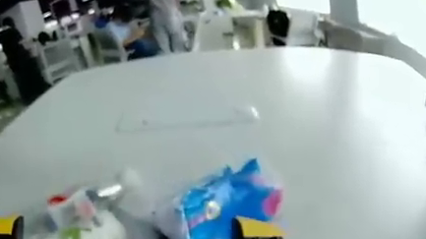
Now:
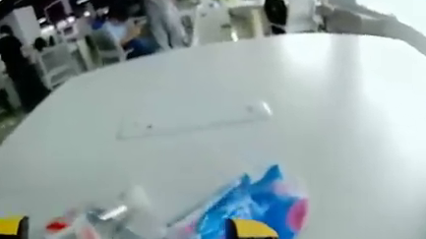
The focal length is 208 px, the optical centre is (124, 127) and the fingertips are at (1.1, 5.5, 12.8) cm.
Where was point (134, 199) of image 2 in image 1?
[128, 181]
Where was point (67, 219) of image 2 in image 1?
[67, 193]
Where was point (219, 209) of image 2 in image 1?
[203, 191]
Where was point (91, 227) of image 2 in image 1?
[89, 201]
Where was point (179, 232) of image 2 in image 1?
[167, 209]
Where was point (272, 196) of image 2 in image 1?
[249, 185]
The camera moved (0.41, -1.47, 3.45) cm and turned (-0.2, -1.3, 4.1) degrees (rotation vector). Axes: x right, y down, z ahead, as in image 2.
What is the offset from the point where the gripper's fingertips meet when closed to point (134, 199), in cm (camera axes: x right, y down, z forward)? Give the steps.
Same point in image 1: (128, 181)
Lens distortion: too large to triangulate
Depth ≈ 23.6 cm
Right of the camera ≈ 1.1 cm
Down from the camera ≈ 8.6 cm
From the fingertips = (right, down, depth) - fingertips = (1.1, 8.6, 23.6) - (1.1, 5.5, 12.8) = (0.0, 3.1, 10.8) cm
Is that point where the fingertips would close? no
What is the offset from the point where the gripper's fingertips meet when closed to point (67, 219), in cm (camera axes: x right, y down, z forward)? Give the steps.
Same point in image 1: (67, 193)
Lens distortion: too large to triangulate
Depth ≈ 19.4 cm
Right of the camera ≈ -6.0 cm
Down from the camera ≈ 9.6 cm
From the fingertips = (right, down, depth) - fingertips = (-6.0, 9.6, 19.4) - (1.1, 5.5, 12.8) = (-7.1, 4.1, 6.6) cm
Is that point where the fingertips would close? no
